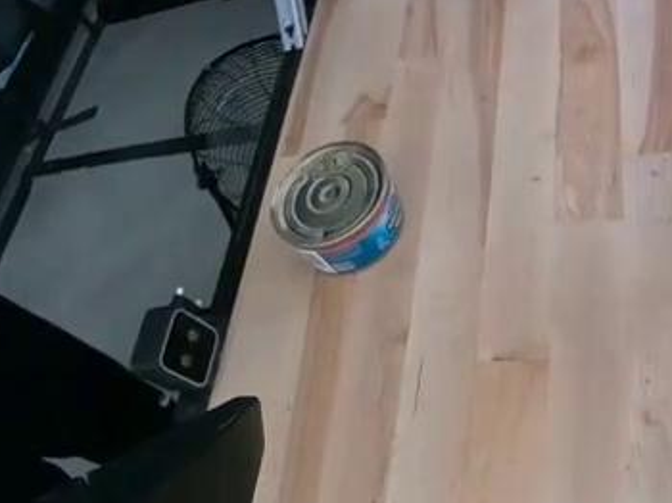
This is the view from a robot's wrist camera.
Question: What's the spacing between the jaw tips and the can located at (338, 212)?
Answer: 12.7 in

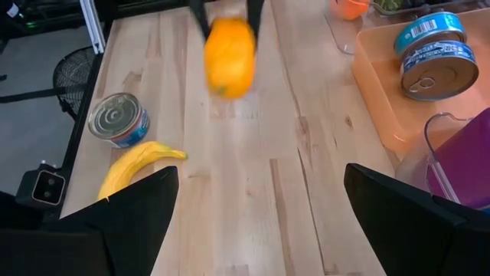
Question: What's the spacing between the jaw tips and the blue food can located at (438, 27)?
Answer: 15.0 in

